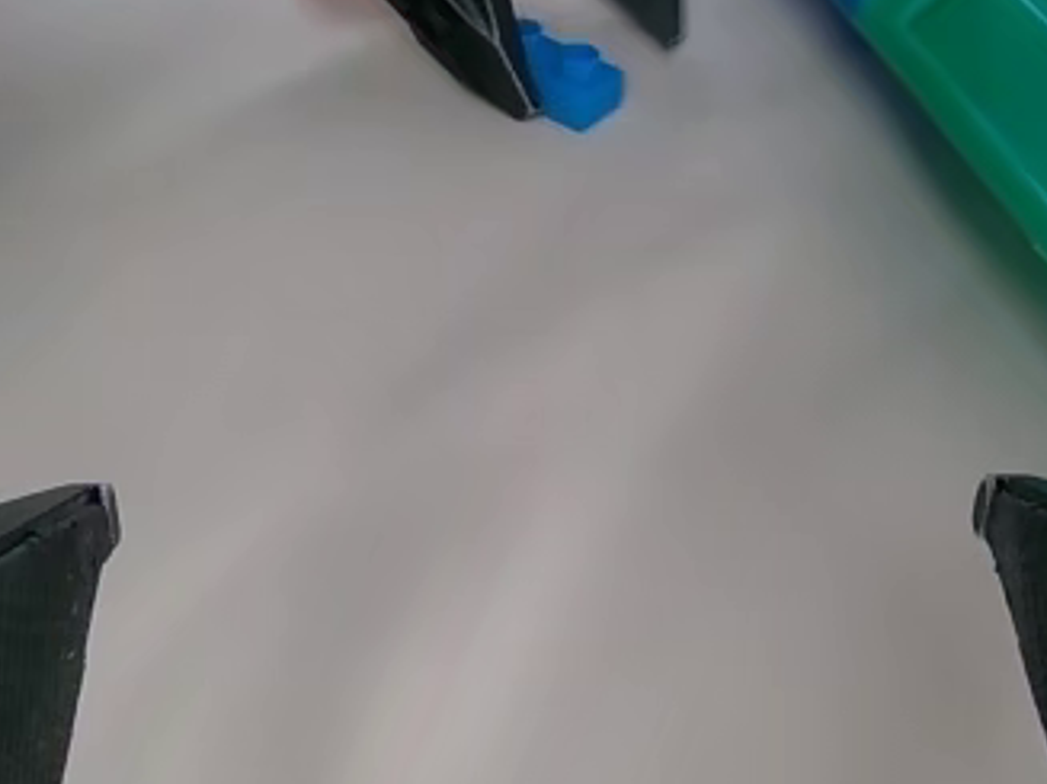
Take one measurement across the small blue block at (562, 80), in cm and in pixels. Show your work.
Real size ≈ 1.7 cm
Endpoints: (548, 116), (579, 42)
Size in the image = √((579 − 548)² + (116 − 42)²) = 80 px
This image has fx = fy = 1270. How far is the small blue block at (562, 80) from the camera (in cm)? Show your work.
Distance from the camera = focal length × real size / size in the image = 1270 × 1.7 / 80 = 27.0 cm
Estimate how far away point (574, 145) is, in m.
0.267
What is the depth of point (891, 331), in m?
0.229
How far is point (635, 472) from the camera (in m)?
0.206
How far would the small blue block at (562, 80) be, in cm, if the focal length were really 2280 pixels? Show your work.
Distance from the camera = focal length × real size / size in the image = 2280 × 1.7 / 80 = 48.5 cm
